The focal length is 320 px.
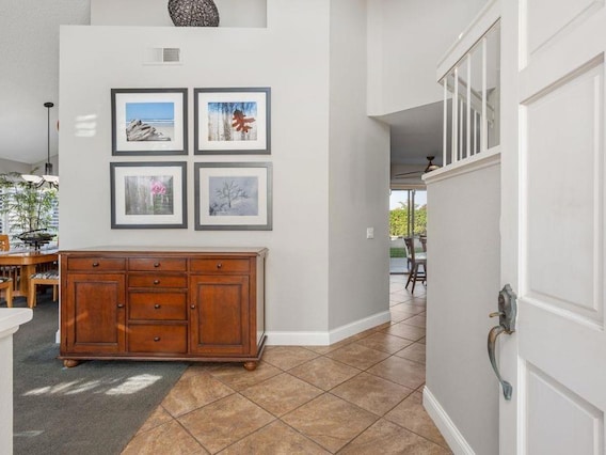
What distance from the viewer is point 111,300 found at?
2.68 m

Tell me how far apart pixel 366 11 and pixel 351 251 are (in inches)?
106

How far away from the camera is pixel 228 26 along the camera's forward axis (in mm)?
3479

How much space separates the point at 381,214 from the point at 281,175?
135 centimetres

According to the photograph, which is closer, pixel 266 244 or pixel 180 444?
pixel 180 444

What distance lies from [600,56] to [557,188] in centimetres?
28

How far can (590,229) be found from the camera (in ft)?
2.14

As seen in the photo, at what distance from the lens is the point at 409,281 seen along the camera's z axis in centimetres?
571

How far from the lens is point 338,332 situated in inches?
128

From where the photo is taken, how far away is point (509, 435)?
0.91 meters

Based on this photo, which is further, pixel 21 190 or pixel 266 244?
pixel 21 190

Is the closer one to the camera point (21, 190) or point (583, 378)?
point (583, 378)

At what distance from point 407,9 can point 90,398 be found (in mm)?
4468

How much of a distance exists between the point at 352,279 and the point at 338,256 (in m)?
0.34

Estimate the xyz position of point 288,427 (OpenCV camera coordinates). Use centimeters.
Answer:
(-8, 119, 189)

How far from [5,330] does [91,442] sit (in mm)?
1358

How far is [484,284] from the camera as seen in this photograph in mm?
1416

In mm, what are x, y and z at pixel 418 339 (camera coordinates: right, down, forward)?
(1223, 1172, 3291)

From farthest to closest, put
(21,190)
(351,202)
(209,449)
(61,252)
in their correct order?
1. (21,190)
2. (351,202)
3. (61,252)
4. (209,449)

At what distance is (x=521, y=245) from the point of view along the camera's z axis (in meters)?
0.87

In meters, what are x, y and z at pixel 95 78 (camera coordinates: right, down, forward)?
(-2.05, -1.47, 3.24)

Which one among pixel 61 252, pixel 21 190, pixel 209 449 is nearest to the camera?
pixel 209 449

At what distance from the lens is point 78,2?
12.1ft
